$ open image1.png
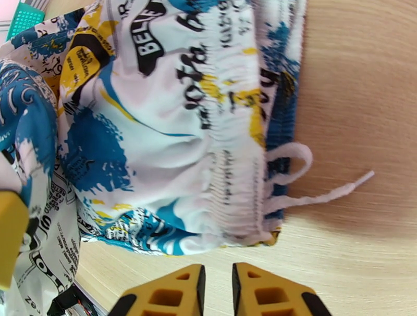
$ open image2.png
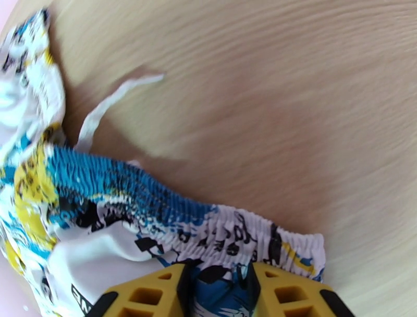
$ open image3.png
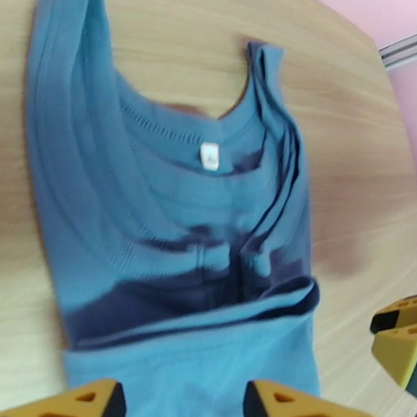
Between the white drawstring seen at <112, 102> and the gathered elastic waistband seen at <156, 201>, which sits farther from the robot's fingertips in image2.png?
The white drawstring
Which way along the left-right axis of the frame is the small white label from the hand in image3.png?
Right
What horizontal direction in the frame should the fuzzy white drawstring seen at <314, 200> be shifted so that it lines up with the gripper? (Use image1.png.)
Left
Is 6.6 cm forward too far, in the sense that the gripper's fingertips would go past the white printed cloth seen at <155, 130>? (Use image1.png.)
Yep
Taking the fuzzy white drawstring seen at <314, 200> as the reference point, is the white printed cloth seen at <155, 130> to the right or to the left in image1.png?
Left
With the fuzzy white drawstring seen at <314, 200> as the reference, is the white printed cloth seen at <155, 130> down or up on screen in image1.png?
Up
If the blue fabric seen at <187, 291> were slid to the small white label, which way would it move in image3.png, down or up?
Up
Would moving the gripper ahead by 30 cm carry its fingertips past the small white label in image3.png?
Yep
